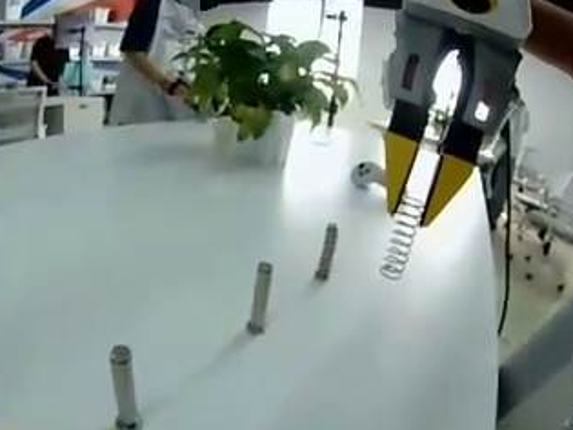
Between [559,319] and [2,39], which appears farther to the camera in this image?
[2,39]

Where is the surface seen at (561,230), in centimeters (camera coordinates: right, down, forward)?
(295.4, 3.9, 336.6)

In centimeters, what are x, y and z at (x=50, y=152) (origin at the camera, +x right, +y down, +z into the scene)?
(-56.5, -17.2, 80.3)

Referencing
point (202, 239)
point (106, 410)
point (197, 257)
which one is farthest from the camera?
point (202, 239)

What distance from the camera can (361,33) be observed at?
15.572 ft

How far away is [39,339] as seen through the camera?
0.756 ft

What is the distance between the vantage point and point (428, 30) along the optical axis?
210 millimetres

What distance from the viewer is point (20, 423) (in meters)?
0.159

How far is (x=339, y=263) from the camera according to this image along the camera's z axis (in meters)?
0.431

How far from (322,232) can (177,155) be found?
476mm

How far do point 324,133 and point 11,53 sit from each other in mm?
4117

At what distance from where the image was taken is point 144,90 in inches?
54.64

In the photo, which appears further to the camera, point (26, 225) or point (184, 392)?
point (26, 225)

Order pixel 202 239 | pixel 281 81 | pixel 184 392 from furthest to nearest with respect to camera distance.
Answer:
1. pixel 281 81
2. pixel 202 239
3. pixel 184 392

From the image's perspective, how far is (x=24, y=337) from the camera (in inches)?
8.95

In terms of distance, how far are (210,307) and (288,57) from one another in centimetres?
60.8

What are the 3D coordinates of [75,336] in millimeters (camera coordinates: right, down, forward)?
(-156, 87, 244)

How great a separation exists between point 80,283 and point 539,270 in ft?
12.385

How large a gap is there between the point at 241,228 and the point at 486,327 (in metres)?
0.315

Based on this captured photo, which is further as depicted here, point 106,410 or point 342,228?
point 342,228

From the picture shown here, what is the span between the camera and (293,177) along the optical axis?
782 millimetres

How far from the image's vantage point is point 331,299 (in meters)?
0.355

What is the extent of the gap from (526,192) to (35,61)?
5.304m
